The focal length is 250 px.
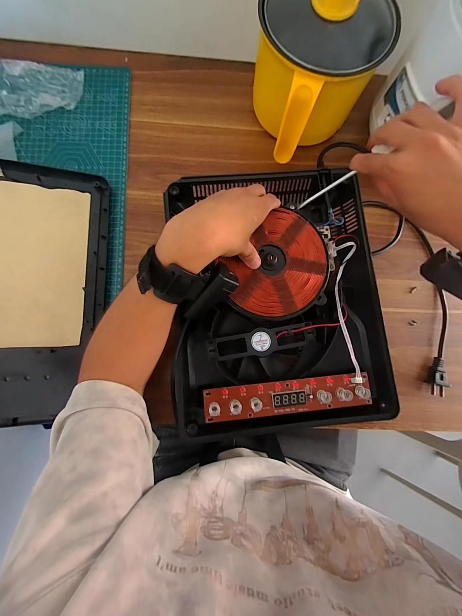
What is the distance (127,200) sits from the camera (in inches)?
15.25

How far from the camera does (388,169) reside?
233 millimetres

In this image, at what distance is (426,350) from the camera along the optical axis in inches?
14.89

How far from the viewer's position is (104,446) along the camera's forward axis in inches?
8.87

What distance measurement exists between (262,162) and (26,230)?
0.366 meters

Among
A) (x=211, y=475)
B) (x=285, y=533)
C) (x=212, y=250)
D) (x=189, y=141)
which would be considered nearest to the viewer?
(x=212, y=250)

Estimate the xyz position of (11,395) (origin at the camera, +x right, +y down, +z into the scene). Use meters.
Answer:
(-0.283, 0.113, 0.319)

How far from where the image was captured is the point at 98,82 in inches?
16.08

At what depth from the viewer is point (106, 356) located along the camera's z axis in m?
0.253

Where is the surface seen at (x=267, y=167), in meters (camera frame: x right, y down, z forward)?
(0.060, -0.233, 0.412)

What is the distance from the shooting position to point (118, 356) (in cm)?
25.6

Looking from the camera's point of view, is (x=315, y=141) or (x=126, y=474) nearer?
(x=126, y=474)

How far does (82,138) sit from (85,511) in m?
0.490

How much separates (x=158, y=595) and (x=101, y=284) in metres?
0.330

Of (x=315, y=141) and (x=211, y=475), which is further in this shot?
(x=315, y=141)

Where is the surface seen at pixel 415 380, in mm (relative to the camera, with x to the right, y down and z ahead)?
(278, 109, 372)

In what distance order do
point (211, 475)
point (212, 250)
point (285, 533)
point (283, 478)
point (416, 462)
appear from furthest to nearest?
point (416, 462) > point (283, 478) > point (211, 475) > point (285, 533) > point (212, 250)

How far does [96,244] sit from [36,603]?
0.355m

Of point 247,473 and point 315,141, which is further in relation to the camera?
point 315,141

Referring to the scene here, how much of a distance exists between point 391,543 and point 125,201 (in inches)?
20.18

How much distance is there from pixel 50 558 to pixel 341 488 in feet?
1.537

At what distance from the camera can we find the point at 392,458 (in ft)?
3.460

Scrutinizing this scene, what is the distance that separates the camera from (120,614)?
15.4 cm
